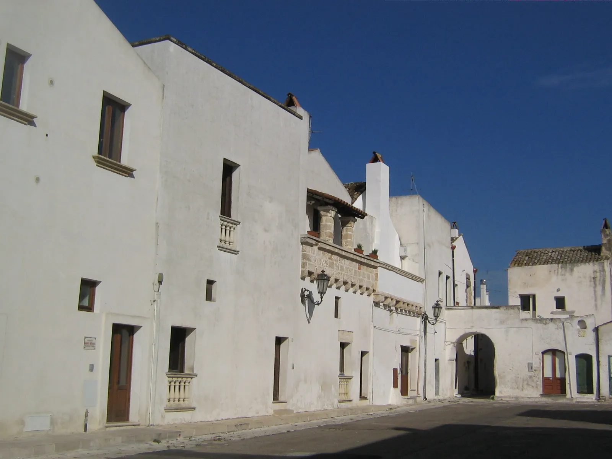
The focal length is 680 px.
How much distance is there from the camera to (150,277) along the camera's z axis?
14508 mm

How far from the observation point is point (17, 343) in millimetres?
11414

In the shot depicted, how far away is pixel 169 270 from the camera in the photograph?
14.9 m

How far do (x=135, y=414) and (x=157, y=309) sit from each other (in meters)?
2.18

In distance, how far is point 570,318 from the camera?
105 ft

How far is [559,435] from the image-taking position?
49.6ft

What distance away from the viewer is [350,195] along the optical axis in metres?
28.9

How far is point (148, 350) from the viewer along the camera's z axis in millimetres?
14312

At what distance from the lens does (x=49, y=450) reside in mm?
10633

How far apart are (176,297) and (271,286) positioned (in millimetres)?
4070

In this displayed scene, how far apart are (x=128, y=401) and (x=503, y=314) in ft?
76.2

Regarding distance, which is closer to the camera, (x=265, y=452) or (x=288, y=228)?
(x=265, y=452)

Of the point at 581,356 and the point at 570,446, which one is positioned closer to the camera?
the point at 570,446

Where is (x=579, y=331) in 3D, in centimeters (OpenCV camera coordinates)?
(1266, 474, 3162)

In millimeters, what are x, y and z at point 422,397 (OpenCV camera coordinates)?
(5043, 7278, 29562)

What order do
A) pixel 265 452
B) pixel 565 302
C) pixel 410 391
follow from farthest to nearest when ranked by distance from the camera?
pixel 565 302
pixel 410 391
pixel 265 452

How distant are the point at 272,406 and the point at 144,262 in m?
6.34

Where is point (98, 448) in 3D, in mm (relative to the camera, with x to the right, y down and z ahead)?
(-3479, 3685, 11469)

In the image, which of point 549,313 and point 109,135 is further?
point 549,313

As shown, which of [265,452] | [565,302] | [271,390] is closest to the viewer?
[265,452]

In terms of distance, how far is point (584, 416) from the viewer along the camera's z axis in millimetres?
21531

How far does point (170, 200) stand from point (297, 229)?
567 centimetres

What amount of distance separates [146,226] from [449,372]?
2266 cm
